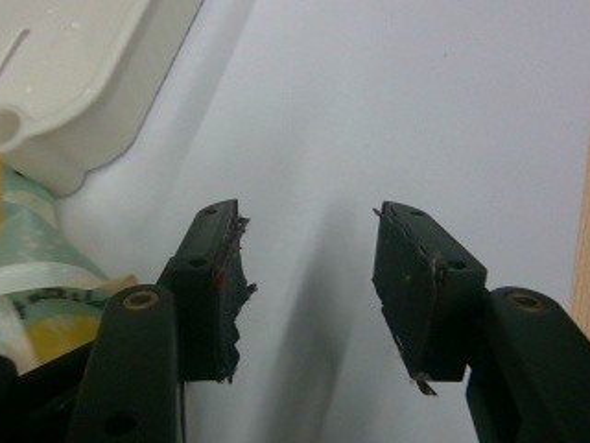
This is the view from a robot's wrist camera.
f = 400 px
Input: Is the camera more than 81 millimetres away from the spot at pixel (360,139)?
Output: Yep
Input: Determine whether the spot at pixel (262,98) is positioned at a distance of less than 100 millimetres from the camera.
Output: Nope
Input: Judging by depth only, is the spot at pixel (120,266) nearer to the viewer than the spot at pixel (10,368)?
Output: Nope
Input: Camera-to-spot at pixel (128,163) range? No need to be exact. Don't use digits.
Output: One hundred fifty-two millimetres
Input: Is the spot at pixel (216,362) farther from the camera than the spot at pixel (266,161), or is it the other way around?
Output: The spot at pixel (266,161)
